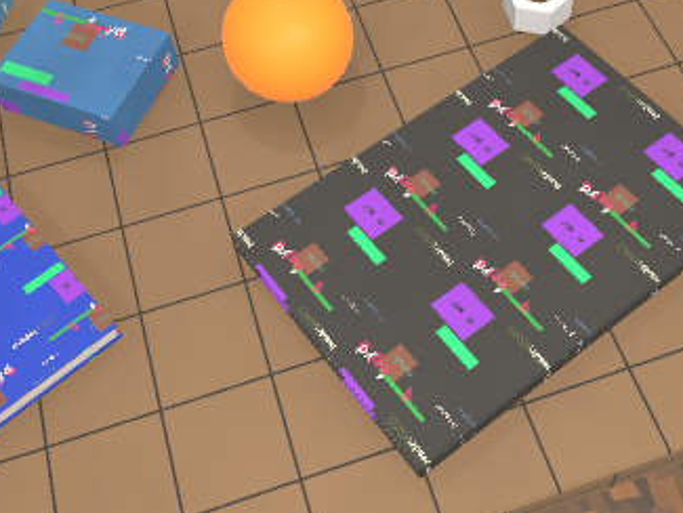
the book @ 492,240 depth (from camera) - 53.5 cm.
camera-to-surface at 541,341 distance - 50.3 cm.
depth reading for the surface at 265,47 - 55.8 cm.
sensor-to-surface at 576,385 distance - 50.4 cm.
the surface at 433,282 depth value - 52.5 cm.
